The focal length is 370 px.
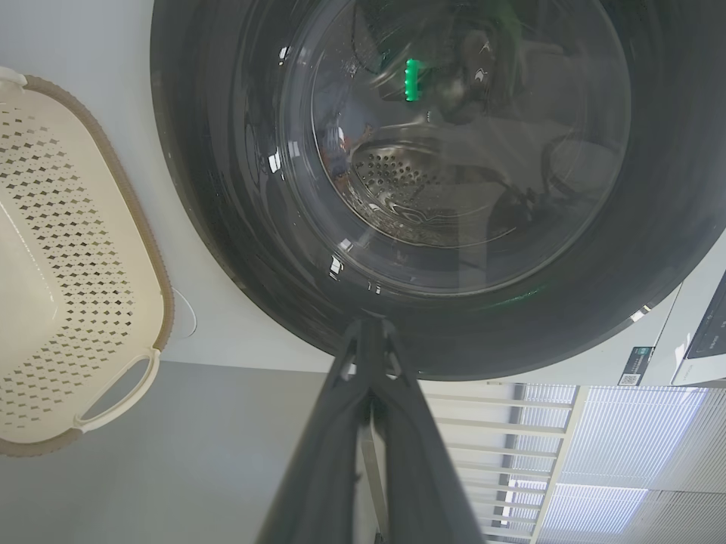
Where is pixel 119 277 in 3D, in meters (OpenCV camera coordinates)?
(-0.276, 0.007, 0.429)

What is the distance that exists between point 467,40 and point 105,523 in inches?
27.54

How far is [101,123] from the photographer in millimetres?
357

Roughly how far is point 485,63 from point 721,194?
0.191 metres

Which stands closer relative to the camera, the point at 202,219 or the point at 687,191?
the point at 687,191

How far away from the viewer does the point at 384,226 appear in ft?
1.203

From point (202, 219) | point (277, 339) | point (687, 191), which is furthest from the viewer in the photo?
point (277, 339)

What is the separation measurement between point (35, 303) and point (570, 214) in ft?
1.861

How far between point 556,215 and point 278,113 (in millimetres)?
254

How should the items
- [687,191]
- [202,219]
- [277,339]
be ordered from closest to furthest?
[687,191]
[202,219]
[277,339]

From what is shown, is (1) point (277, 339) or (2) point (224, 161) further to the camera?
(1) point (277, 339)

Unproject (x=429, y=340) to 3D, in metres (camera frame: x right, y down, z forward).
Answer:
(0.068, 0.070, 0.374)

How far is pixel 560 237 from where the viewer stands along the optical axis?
314 millimetres

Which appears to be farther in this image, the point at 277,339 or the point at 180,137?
the point at 277,339

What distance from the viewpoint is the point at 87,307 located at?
0.442m

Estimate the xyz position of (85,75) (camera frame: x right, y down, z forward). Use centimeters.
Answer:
(-25.4, -18.1, 33.4)

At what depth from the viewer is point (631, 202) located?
0.275m

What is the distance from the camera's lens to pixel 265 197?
0.340 meters

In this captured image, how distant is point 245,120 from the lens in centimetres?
30.4

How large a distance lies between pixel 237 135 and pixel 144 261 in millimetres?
206

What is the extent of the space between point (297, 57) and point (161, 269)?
27.8 centimetres

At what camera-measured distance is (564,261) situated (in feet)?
1.047

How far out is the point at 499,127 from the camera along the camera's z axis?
0.297 meters
